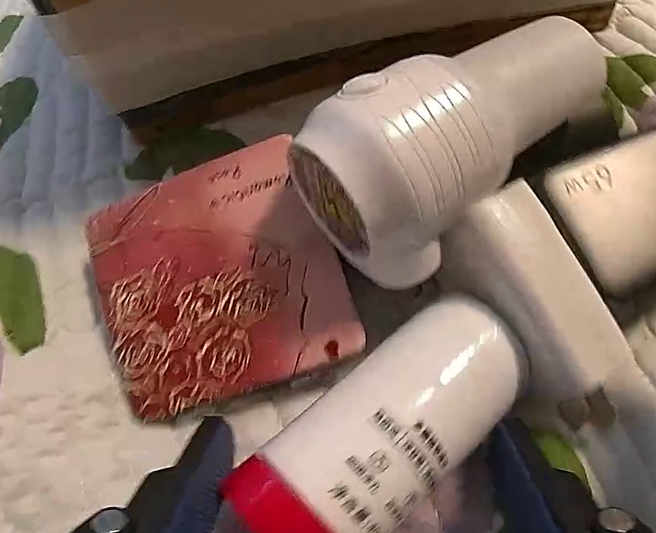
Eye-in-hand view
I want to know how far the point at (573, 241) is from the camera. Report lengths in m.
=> Roughly 0.108 meters from the viewpoint.
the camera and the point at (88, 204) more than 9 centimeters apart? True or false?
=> true
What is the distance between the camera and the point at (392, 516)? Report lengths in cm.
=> It's 8.9 centimeters away.
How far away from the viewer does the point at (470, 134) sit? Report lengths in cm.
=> That's 9.7 centimeters.
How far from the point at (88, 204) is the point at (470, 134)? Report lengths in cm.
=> Somewhere around 12.9 centimeters.
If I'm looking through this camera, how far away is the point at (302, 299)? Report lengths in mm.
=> Close to 123 millimeters.
